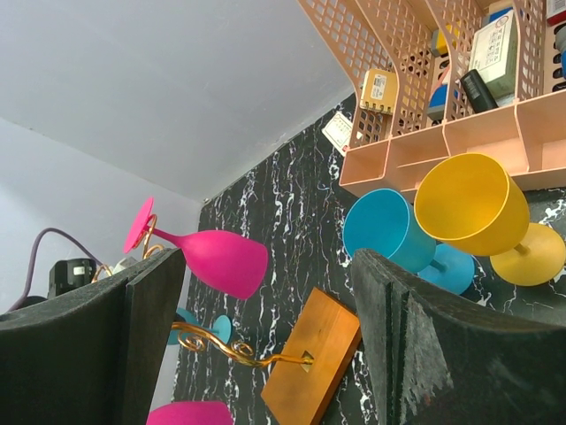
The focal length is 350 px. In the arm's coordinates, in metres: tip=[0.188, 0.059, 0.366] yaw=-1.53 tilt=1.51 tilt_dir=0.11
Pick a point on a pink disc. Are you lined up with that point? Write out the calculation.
Pink disc: pixel (138, 226)
Spot straight below the gripper: (539, 361)
Gap right in the picture ≈ -0.257 m
Gap up in the picture ≈ 0.148 m
Picture right, in the arm's axes = (cos(yaw), sin(yaw)) = (cos(-1.53), sin(-1.53)) = (0.041, -0.999)
Picture up, in the arm's axes = (-sin(yaw), cos(yaw)) = (0.999, 0.041)
Move = gap right × picture right + gap up × picture up = -0.257 × (0.041, -0.999) + 0.148 × (0.999, 0.041) = (0.137, 0.263) m
Goal = tip + move = (0.188, 0.059) + (0.137, 0.263) = (0.325, 0.322) m
Distance to move = √(0.137² + 0.263²) = 0.297 m
Lined up (within 0.02 m)? 0.297 ≥ 0.02, so no
